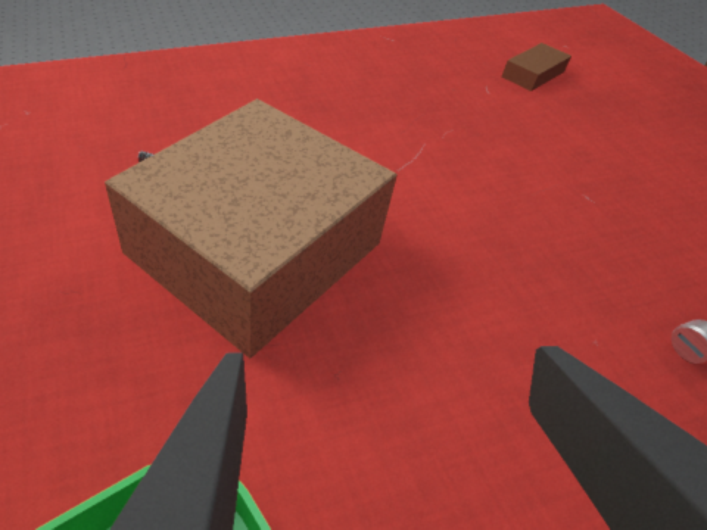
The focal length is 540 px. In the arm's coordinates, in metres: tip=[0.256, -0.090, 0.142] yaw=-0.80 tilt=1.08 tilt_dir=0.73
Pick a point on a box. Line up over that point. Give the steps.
Box: at (251, 220)
Spot straight below the gripper: (345, 487)
Error right in the image ≈ -0.032 m
Error up in the image ≈ 0.074 m
Image right, in the arm's axes = (cos(yaw), sin(yaw)) = (cos(-0.80), sin(-0.80)) = (0.697, -0.717)
Image up, in the arm's axes = (-sin(yaw), cos(yaw)) = (0.717, 0.697)
Move = error right × image right + error up × image up = -0.032 × (0.697, -0.717) + 0.074 × (0.717, 0.697) = (0.031, 0.075) m
Goal = tip + move = (0.256, -0.090) + (0.031, 0.075) = (0.287, -0.015) m
Distance to move = √(0.031² + 0.075²) = 0.081 m
Lined up already (within 0.02 m)? 0.081 ≥ 0.02, so no
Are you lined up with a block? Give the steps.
Block: at (535, 66)
Spot straight below the gripper: (345, 487)
Error right in the image ≈ 0.132 m
Error up in the image ≈ 0.247 m
Image right, in the arm's axes = (cos(yaw), sin(yaw)) = (cos(-0.80), sin(-0.80)) = (0.697, -0.717)
Image up, in the arm's axes = (-sin(yaw), cos(yaw)) = (0.717, 0.697)
Move = error right × image right + error up × image up = 0.132 × (0.697, -0.717) + 0.247 × (0.717, 0.697) = (0.269, 0.078) m
Goal = tip + move = (0.256, -0.090) + (0.269, 0.078) = (0.525, -0.012) m
Distance to move = √(0.269² + 0.078²) = 0.280 m
Lined up (within 0.02 m)? 0.280 ≥ 0.02, so no
